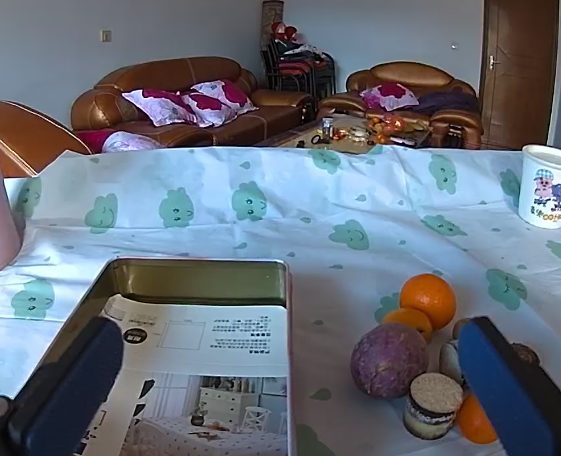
<question>Check whether the distance from the camera to the point at x=268, y=108 exceeds 7 m.</question>
<answer>No</answer>
<question>Check whether the distance from the camera to the point at x=13, y=147 exceeds 2 m.</question>
<answer>No</answer>
<question>Check whether the distance from the camera to the point at x=378, y=79 exceeds 10 m.</question>
<answer>No</answer>
<question>Check whether the distance from the camera to the point at x=319, y=53 exceeds 2.2 m.</question>
<answer>Yes</answer>
